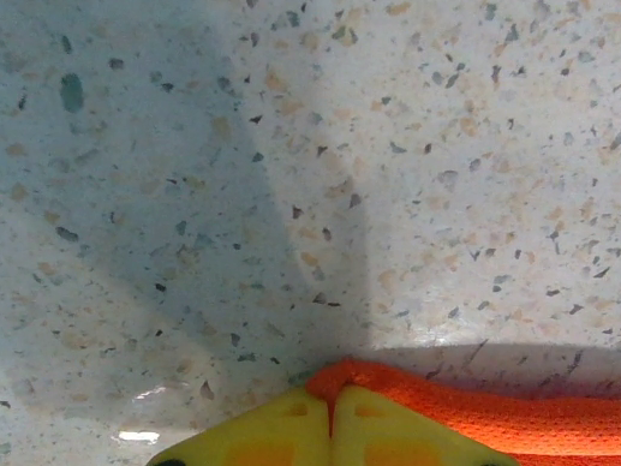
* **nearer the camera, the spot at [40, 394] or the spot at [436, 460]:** The spot at [436, 460].
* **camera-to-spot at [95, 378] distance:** 8.6 centimeters.
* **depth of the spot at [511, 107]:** 7.9 centimeters.
